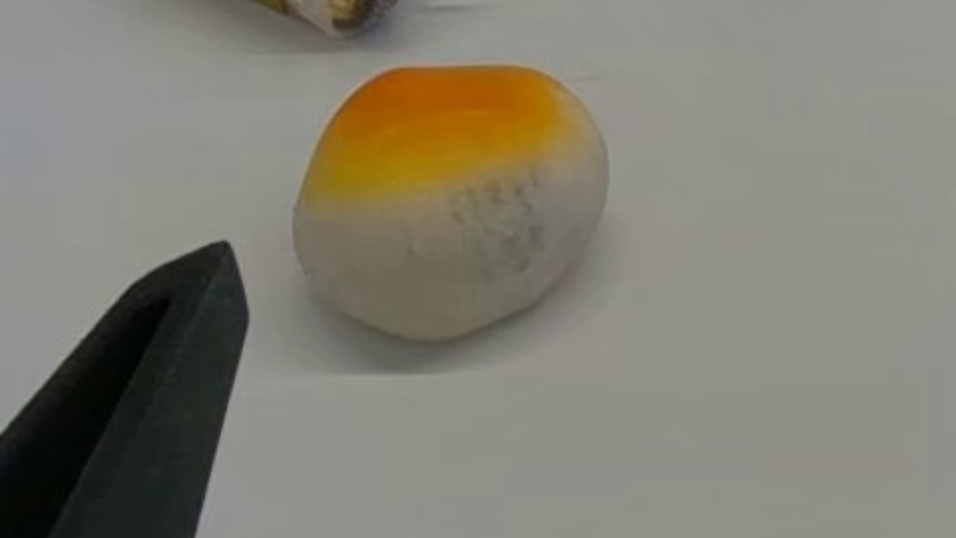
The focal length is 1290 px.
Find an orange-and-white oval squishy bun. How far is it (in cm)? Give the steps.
Location: (457, 180)
Edge pixels: (297, 203), (604, 203)
Size in the image = 604 - 297 = 307 px
Physical size ≈ 6.0 cm
Distance from the camera = focal length · physical size / size in the image = 1290 · 6.0 / 307 = 25.2 cm
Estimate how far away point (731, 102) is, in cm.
32.0
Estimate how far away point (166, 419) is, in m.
0.100
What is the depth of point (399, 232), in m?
0.241
